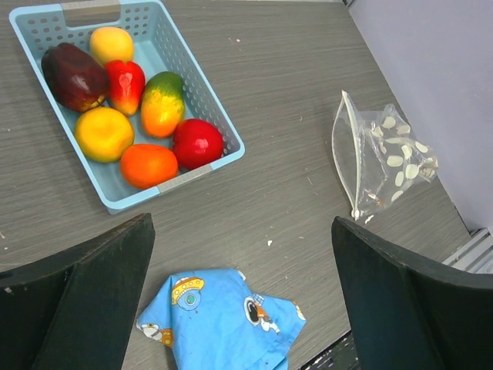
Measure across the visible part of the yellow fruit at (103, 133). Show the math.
True size ≈ 7.1 cm
Opposite edges: (83, 113), (122, 152)
Apparent size = √((122 - 83)² + (152 - 113)²) = 55 px
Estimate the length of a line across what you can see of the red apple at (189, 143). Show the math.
True size ≈ 7.2 cm
Opposite edges: (173, 150), (219, 132)
Apparent size = √((219 - 173)² + (150 - 132)²) = 49 px
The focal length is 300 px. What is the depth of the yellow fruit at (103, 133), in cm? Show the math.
Distance = focal length · true size / apparent size = 300 · 7.1 / 55 = 38.7 cm
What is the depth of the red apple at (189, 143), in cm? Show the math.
Distance = focal length · true size / apparent size = 300 · 7.2 / 49 = 44.1 cm
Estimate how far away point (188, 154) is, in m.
0.435
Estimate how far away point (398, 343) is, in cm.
8.5
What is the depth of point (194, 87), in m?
0.488
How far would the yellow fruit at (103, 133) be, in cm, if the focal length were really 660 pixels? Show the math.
Distance = focal length · true size / apparent size = 660 · 7.1 / 55 = 85.2 cm
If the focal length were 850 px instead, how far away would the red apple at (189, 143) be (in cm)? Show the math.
Distance = focal length · true size / apparent size = 850 · 7.2 / 49 = 124.9 cm
